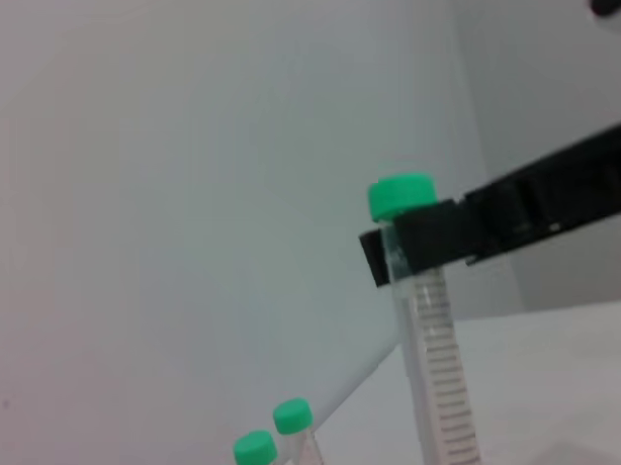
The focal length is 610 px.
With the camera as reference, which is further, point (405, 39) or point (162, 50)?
point (405, 39)

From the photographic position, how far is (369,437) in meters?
0.52

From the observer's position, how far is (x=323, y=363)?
0.61 m

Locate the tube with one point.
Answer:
(435, 343)

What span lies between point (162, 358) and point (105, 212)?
0.375 ft

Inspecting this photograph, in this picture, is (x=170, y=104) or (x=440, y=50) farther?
(x=440, y=50)

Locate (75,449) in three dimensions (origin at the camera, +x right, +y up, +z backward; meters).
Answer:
(-0.147, -0.136, -0.388)

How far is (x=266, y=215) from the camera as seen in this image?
591 millimetres

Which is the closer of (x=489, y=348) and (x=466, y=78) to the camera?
(x=489, y=348)

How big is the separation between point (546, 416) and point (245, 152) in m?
0.34

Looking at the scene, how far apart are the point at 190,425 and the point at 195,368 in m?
0.04

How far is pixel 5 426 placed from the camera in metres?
0.36

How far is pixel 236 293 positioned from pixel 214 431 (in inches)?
4.53

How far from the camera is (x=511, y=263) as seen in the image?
42.79 inches

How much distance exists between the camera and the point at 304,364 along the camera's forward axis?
0.59m

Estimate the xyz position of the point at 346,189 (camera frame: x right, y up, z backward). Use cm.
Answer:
(4.2, 5.0, -72.1)

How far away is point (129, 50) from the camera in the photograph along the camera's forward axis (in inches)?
19.45

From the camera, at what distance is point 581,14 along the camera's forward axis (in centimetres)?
95.9
